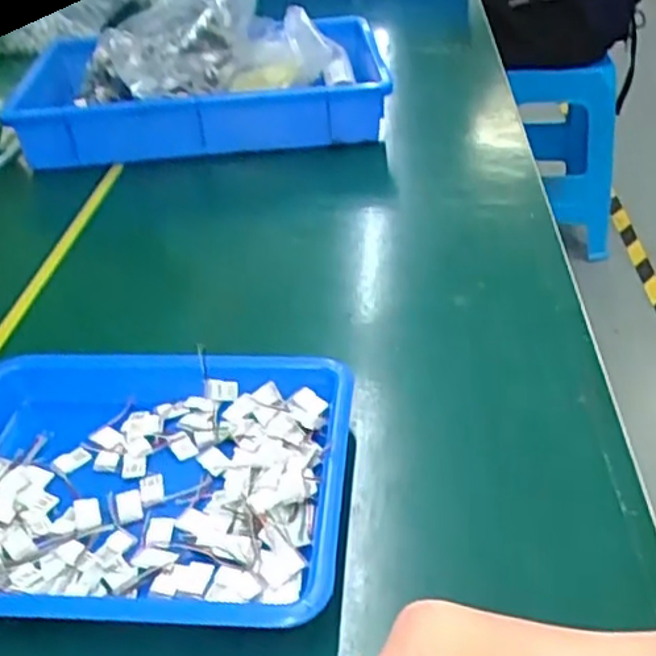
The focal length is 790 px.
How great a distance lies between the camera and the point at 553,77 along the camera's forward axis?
176.4 centimetres

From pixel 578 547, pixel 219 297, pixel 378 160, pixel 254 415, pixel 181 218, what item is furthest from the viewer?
pixel 378 160

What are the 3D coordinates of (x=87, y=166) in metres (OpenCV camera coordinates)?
(-0.231, -0.155, 0.762)

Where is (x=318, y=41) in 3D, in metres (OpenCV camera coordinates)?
(-0.010, -0.293, 0.801)

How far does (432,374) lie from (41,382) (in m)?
0.23

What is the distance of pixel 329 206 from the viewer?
672 millimetres

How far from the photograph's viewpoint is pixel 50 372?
0.47 meters

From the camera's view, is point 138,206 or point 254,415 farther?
point 138,206

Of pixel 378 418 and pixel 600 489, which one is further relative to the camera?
pixel 378 418

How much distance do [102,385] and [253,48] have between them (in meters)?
0.48

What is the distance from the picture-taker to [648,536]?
14.91 inches

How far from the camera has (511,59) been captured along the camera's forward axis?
5.398 feet

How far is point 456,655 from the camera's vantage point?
0.21 m

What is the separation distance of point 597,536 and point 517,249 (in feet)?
0.88

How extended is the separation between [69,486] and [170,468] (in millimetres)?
52

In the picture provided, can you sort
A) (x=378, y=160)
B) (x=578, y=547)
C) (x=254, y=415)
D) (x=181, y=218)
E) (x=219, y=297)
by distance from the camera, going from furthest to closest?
(x=378, y=160) > (x=181, y=218) > (x=219, y=297) > (x=254, y=415) > (x=578, y=547)

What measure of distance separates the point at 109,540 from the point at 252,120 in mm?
455

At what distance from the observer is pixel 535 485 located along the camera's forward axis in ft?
1.34

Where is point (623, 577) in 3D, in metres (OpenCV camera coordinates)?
(0.134, 0.113, 0.362)

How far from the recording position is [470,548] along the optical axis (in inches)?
15.06

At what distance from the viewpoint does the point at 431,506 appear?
0.40 metres

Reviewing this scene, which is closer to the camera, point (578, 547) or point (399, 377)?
point (578, 547)

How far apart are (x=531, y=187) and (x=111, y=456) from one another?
0.41 m
